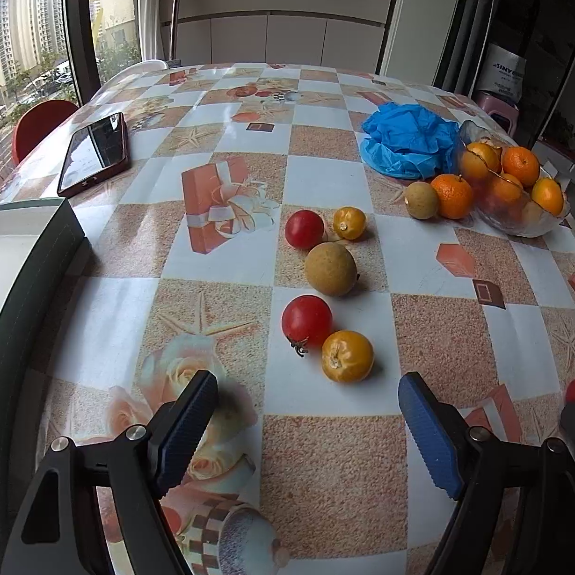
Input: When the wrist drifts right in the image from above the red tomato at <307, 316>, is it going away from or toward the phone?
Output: Away from
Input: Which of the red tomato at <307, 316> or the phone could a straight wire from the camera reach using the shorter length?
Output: The red tomato
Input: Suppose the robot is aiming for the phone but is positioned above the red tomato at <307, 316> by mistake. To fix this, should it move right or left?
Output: Left
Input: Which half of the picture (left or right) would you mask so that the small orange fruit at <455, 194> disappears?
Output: Right
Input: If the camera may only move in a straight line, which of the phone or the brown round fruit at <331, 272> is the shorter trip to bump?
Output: The brown round fruit
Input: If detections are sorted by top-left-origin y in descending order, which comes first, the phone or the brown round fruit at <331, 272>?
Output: The brown round fruit
